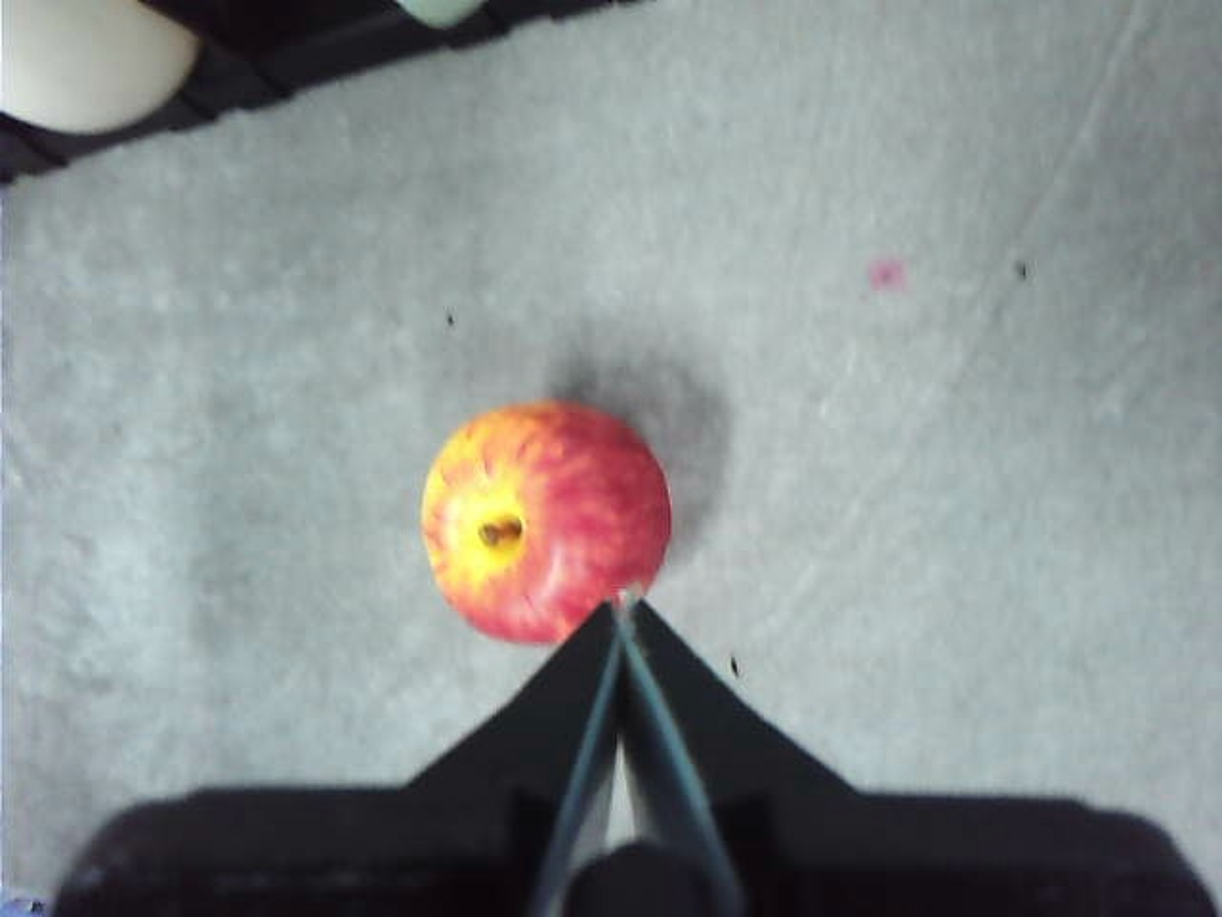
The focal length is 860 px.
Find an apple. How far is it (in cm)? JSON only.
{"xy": [545, 507], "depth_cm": 24.0}
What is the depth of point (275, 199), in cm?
37.0
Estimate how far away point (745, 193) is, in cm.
28.7
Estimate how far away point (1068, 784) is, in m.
0.245
